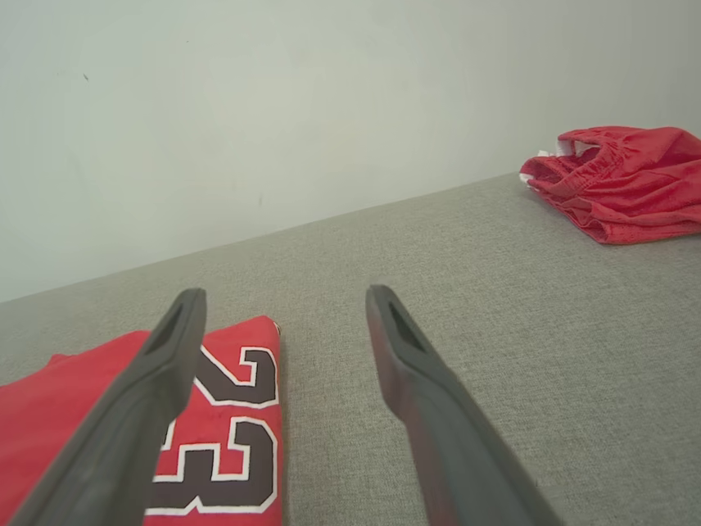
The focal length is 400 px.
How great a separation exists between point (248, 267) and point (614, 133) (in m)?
0.343

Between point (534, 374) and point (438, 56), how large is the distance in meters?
0.499

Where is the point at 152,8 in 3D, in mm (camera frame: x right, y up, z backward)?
(-267, 346, -527)

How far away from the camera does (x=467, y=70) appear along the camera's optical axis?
0.593m

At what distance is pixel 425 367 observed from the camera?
0.081m

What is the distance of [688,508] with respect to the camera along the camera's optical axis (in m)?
0.156

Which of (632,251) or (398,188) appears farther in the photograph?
(398,188)

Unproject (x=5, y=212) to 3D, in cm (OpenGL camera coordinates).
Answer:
(-59.9, 9.1, -62.6)

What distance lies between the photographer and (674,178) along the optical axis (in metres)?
0.316

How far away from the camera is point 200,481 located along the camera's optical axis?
16.9cm

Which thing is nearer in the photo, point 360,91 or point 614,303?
point 614,303

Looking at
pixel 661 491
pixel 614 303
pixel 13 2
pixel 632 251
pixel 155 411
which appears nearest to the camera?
pixel 155 411

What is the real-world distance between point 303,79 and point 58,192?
17.46 inches

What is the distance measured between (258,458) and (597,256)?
0.261 m

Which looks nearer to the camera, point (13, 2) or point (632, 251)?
point (632, 251)

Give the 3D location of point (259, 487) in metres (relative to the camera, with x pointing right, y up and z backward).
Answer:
(-0.040, -0.100, -0.168)

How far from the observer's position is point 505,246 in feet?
1.085

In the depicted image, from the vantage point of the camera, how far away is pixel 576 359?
22.3cm

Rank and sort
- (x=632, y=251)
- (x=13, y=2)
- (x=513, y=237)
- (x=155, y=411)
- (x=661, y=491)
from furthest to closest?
(x=13, y=2) > (x=513, y=237) > (x=632, y=251) > (x=661, y=491) > (x=155, y=411)

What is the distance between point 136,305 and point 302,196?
0.346m

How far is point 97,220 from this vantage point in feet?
2.114

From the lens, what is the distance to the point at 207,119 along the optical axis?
593mm

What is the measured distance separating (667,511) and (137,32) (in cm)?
70.3
